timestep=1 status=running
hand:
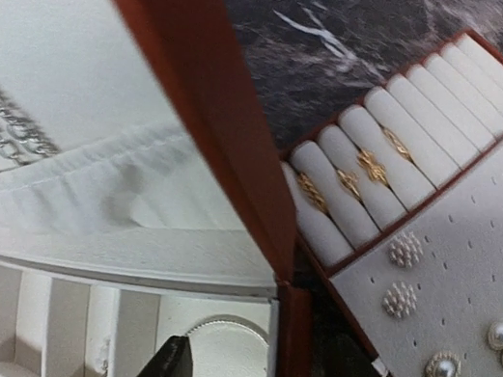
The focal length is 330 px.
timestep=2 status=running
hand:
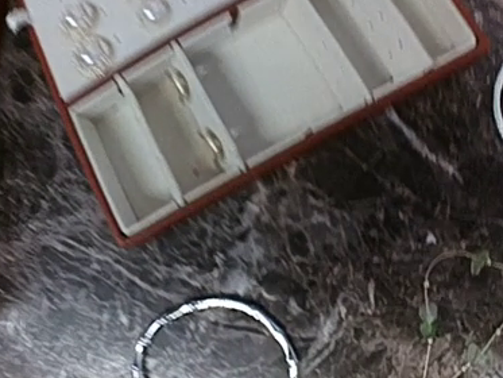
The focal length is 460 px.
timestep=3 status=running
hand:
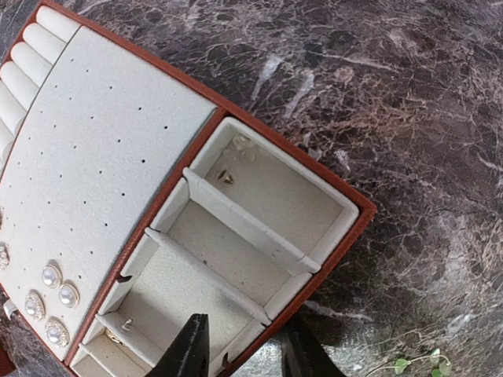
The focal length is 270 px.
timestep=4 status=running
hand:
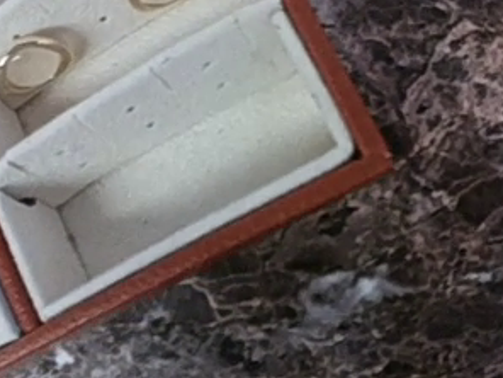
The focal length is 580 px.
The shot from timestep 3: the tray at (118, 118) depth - 93 millimetres
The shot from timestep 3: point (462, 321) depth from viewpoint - 90 millimetres
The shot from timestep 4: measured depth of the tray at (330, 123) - 78 millimetres
